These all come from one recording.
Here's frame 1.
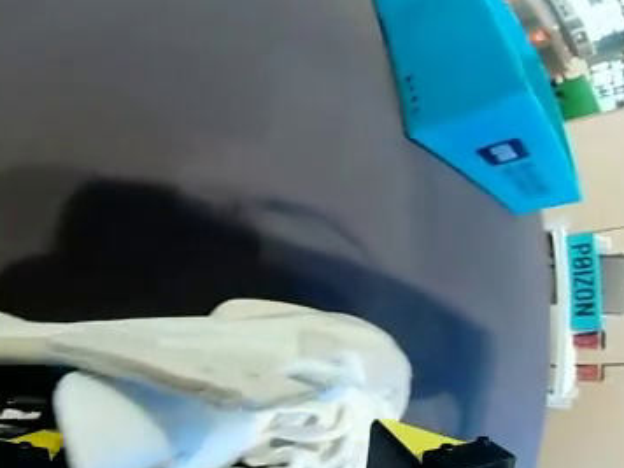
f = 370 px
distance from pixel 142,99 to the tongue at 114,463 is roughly 187 mm
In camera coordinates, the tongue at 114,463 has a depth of 52 mm.
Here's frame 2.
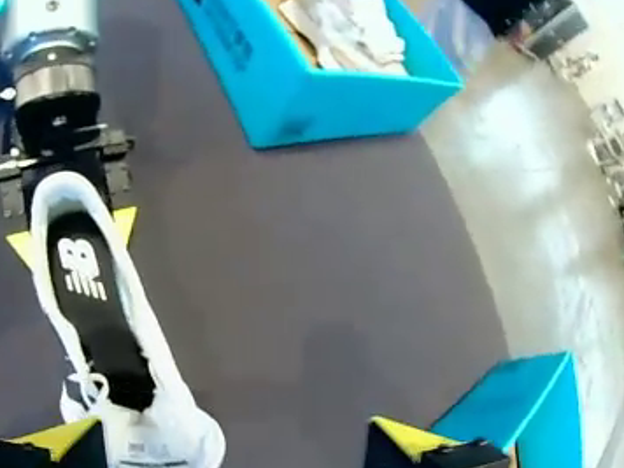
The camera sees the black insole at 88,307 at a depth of 254 mm.
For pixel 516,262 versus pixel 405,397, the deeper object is pixel 516,262.
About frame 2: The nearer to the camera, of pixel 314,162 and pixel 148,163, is pixel 148,163.
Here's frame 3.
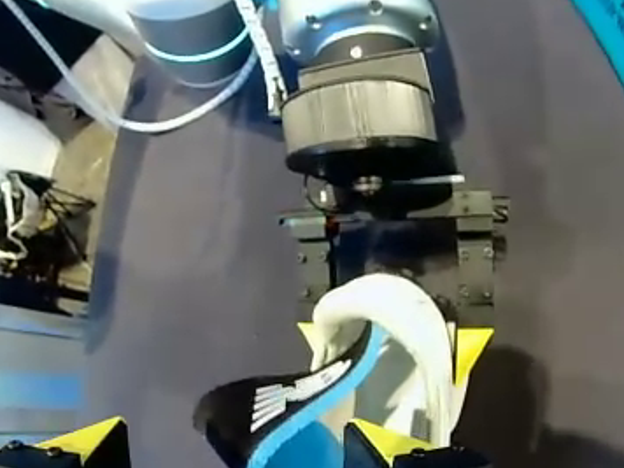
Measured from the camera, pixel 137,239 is 415 mm away.
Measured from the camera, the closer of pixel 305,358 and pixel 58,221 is pixel 305,358.
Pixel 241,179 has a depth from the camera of 360 mm.
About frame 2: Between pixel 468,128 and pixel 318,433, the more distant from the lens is pixel 468,128.
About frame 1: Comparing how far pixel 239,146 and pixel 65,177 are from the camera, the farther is pixel 239,146.
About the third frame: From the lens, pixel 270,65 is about 224 mm away.
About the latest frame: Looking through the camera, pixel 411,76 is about 167 mm away.
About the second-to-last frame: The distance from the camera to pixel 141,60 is 408 mm.
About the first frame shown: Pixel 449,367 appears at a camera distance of 349 mm.
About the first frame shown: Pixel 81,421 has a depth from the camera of 52 mm.
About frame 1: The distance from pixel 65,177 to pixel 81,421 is 137 mm.
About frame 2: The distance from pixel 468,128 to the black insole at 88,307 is 2654 mm.
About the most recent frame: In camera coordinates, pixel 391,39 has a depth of 178 mm.
